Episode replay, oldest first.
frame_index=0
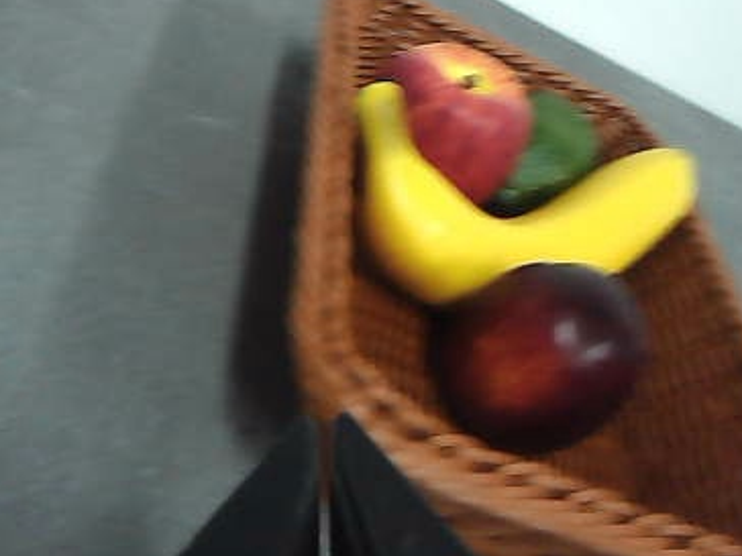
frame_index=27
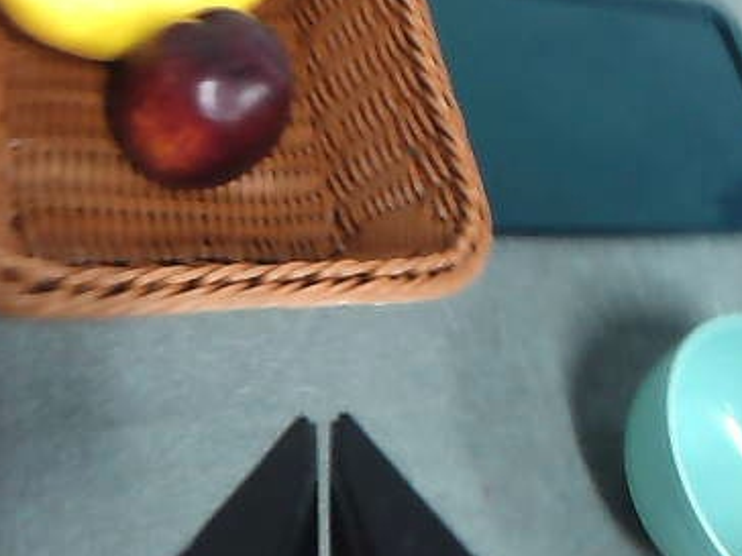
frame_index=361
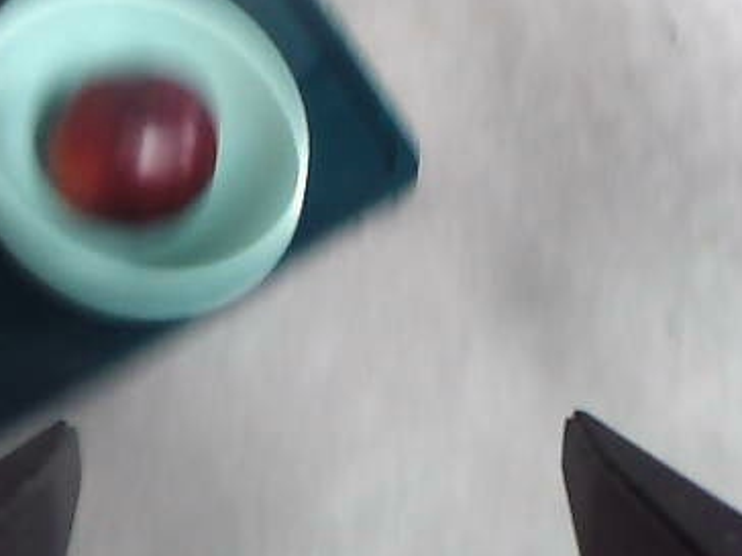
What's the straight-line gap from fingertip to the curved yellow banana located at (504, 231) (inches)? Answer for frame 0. Around 9.3 inches
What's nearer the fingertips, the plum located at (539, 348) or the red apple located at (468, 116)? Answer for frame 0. The plum
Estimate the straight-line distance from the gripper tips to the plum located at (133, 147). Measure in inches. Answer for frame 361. Around 8.7 inches
